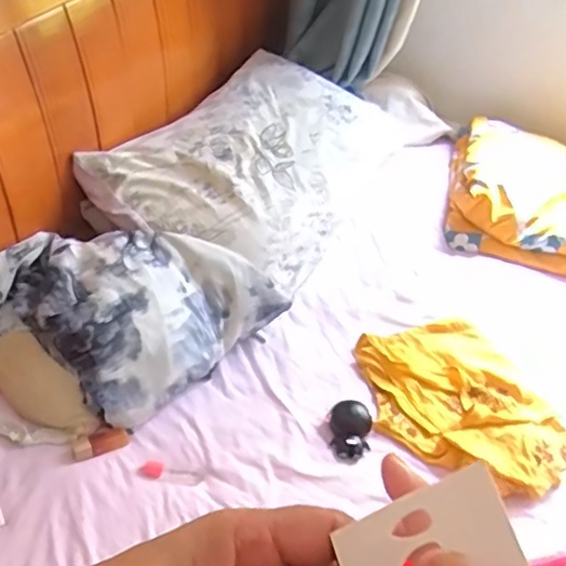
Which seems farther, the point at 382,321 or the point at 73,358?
the point at 382,321

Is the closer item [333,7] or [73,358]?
[73,358]

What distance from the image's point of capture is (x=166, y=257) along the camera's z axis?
1093 mm

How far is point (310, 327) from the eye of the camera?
1191mm

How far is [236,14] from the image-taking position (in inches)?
61.02

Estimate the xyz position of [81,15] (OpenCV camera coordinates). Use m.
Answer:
(-0.353, -0.468, 1.151)

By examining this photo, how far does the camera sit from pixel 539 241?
4.593 feet

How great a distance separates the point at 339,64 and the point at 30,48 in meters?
0.71

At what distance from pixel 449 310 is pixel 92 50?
2.784ft

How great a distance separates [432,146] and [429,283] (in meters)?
0.48

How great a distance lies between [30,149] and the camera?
4.177ft

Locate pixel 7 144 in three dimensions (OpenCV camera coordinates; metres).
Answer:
(-0.552, -0.277, 1.295)

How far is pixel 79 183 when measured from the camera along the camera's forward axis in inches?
44.80

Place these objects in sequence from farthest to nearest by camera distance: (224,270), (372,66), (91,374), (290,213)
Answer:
(372,66) > (290,213) > (224,270) > (91,374)

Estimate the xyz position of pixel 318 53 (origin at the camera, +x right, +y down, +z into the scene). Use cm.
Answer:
(8.6, -57.6, 168.8)

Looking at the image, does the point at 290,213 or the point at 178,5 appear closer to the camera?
the point at 290,213

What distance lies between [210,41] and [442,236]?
0.68 meters

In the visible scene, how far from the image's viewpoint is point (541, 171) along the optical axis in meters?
1.53

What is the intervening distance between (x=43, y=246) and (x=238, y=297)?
32.8 cm

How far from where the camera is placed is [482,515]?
20.1cm

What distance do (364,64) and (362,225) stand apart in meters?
0.46

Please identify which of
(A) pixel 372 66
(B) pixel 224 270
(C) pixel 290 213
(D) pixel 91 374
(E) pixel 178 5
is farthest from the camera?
(A) pixel 372 66

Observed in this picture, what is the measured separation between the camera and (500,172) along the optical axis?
4.910 ft
